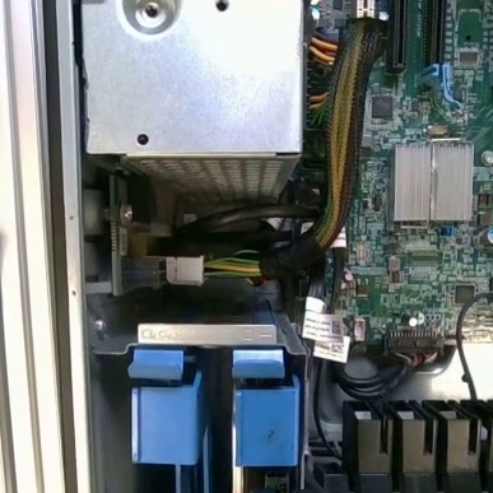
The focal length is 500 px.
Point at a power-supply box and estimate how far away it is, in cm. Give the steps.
Location: (195, 77)
Opposite edges: (85, 101), (302, 101)
Apparent size = 302 - 85 = 217 px
Actual size ~ 6.1 cm
Distance = focal length * actual size / apparent size = 500 * 6.1 / 217 = 14.1 cm
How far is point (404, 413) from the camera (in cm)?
23.4
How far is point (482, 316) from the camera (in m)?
0.292
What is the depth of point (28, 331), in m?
0.321
